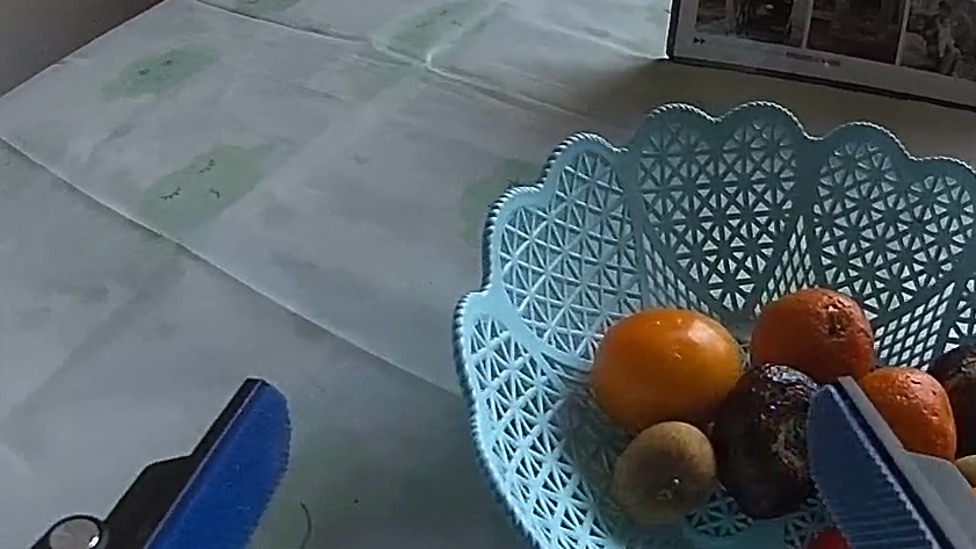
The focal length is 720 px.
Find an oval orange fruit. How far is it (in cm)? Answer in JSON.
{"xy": [663, 365], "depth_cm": 18.6}
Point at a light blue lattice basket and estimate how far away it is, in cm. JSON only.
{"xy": [714, 212], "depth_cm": 25.7}
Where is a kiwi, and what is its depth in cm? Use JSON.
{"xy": [663, 475], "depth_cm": 16.8}
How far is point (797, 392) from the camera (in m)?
0.180
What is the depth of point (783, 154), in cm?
26.0
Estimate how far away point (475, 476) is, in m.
0.193
